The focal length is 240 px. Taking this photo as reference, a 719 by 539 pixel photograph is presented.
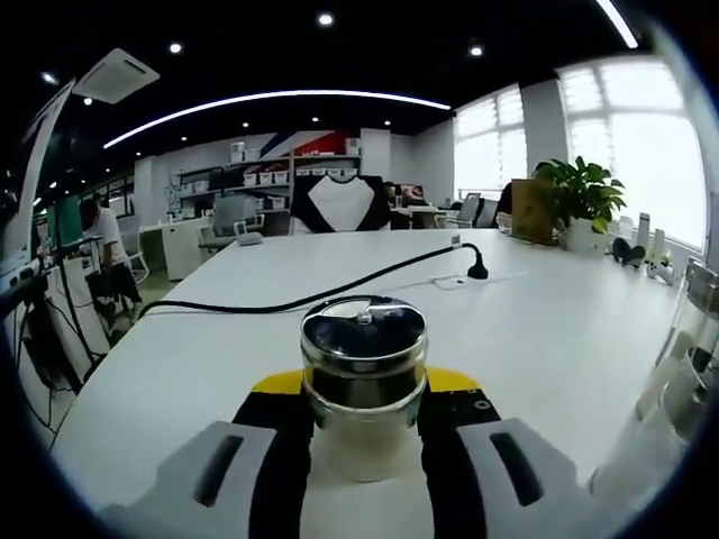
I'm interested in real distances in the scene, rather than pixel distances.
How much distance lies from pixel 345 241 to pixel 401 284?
15.25 inches

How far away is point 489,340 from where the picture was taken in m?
0.201

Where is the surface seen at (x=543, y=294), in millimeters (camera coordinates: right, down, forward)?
(276, 44, 294)

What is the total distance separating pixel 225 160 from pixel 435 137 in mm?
4440

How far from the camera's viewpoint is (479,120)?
2922mm

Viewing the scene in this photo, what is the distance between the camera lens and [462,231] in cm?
92.8

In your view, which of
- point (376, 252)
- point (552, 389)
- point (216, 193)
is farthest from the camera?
point (216, 193)

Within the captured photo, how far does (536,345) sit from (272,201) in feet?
15.970

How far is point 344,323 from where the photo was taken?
83 millimetres

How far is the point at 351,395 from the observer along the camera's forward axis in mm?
74

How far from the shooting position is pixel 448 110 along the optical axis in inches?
135.89

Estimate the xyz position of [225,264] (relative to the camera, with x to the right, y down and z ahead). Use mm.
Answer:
(-319, -6, 463)

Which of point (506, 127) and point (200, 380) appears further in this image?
point (506, 127)

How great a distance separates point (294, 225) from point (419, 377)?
99.4cm

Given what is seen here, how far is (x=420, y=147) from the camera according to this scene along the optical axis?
4793 mm

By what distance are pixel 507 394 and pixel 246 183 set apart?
5061mm

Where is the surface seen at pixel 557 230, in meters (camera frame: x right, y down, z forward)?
(0.713, -0.136, 0.666)

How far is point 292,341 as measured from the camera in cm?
20.9

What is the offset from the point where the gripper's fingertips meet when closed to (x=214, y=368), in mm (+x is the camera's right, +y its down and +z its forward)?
(-128, 36, 32)

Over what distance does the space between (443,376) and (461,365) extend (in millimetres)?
93

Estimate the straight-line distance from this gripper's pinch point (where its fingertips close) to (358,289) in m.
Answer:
0.214

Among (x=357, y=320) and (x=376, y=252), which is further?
(x=376, y=252)

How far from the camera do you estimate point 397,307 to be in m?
0.093

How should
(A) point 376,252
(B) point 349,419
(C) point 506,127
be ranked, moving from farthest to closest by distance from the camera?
(C) point 506,127, (A) point 376,252, (B) point 349,419

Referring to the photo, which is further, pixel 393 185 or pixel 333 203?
pixel 393 185

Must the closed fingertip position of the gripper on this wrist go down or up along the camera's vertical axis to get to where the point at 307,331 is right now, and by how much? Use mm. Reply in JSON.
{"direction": "up", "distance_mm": 27}

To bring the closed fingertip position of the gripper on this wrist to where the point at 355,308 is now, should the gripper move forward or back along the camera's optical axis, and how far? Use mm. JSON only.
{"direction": "back", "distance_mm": 33}
